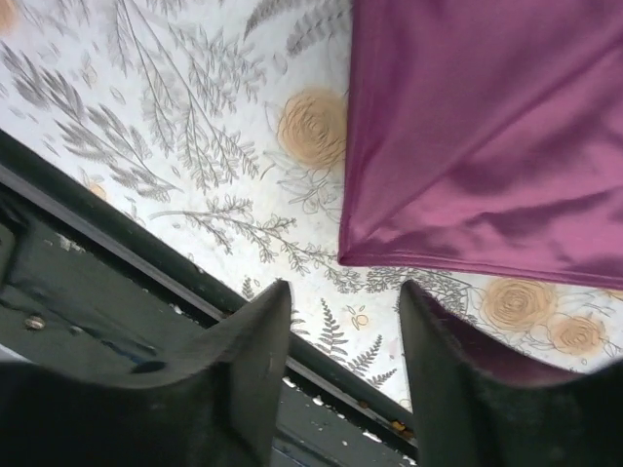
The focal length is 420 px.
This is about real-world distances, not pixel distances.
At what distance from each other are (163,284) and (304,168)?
128 mm

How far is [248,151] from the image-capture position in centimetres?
22.7

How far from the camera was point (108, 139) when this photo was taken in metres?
0.24

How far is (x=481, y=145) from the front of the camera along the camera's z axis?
0.20 metres

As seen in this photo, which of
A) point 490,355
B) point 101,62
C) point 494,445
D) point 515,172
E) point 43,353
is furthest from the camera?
point 43,353

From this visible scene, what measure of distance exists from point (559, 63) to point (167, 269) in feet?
0.80

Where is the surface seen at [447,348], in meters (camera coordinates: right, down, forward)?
(0.028, 0.023, 0.083)

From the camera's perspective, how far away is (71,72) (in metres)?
0.23

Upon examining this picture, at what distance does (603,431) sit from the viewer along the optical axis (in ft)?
0.11

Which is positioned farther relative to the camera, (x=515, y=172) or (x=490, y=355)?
(x=515, y=172)

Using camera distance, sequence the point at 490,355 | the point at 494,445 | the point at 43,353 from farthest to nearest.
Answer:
1. the point at 43,353
2. the point at 490,355
3. the point at 494,445

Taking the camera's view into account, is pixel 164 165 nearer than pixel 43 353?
Yes

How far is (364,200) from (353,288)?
5.7 cm

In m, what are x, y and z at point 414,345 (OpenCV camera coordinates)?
(0.030, 0.032, 0.118)

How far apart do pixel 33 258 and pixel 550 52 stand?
0.32 metres

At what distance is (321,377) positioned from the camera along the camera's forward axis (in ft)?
0.94

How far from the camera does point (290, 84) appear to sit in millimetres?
207

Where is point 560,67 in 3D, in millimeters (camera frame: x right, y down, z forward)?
(111, -74, 178)

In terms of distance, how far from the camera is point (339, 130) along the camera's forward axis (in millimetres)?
212

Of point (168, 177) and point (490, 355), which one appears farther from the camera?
point (168, 177)

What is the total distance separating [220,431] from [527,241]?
195mm

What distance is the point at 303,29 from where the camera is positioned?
0.20 meters

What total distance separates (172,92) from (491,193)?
0.17 metres
